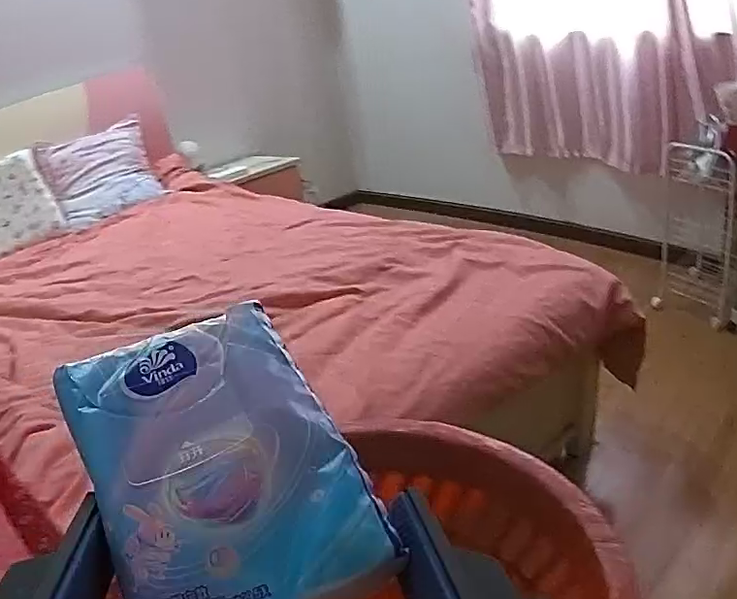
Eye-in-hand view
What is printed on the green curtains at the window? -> The curtains are pink, not green.
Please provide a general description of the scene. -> The photo shows a bedroom with a bed, a bedside cabinet, a curtained window and a white wheeled rack on a wooden floor. In the foreground, a gripper holds a packaged item near a round, reddish-orange container.
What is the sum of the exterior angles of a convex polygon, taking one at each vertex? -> The exterior angles of a convex polygon sum to 360 degrees.
Distance of the blue tissue pack at (220,461) from the lens (cm)? Roughly is fine. Write numbers in words. -> ten centimetres
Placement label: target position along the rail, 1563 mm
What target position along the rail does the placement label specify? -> 1563 mm
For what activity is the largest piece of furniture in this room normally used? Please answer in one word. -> Sleeping
